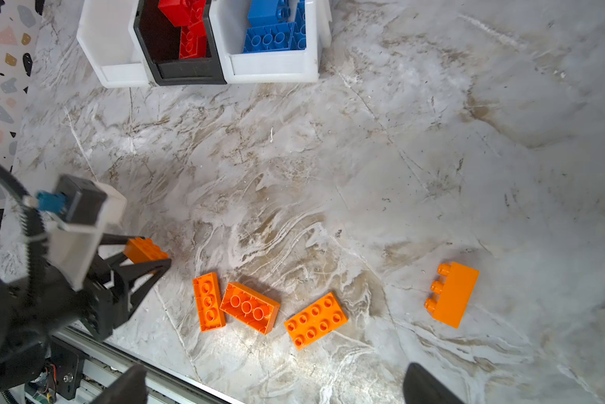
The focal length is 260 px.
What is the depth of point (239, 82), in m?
0.32
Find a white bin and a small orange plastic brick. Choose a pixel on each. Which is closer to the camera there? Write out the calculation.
White bin: pixel (271, 66), depth: about 29.5 cm
Small orange plastic brick: pixel (455, 286), depth: about 21.4 cm
Depths: 21.4 < 29.5
Closer: small orange plastic brick
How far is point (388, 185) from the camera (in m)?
0.27
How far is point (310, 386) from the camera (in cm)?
28.0
